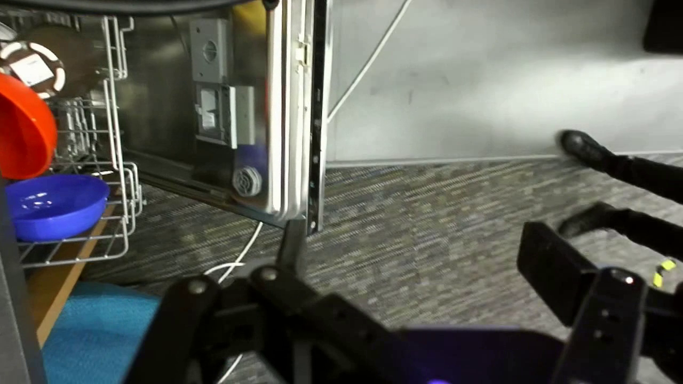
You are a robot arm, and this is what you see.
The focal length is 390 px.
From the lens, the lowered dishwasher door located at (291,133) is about 0.61 m away.
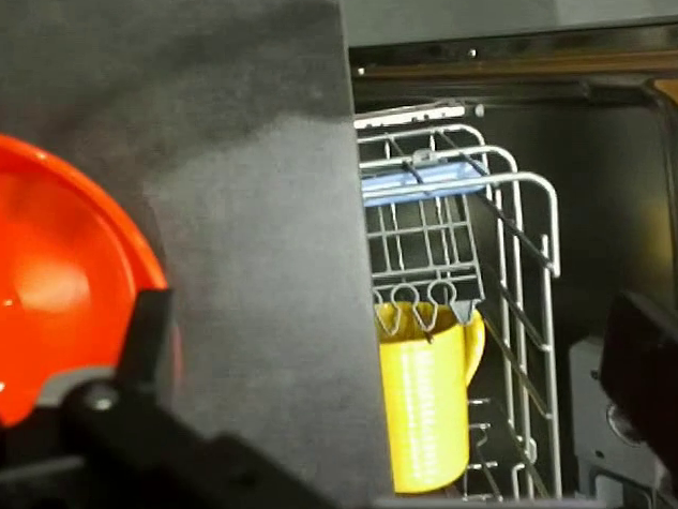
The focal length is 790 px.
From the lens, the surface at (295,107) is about 0.27 m away.
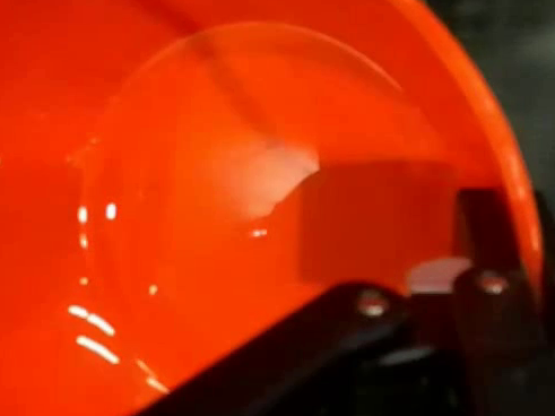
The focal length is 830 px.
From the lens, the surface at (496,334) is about 0.11 m away.
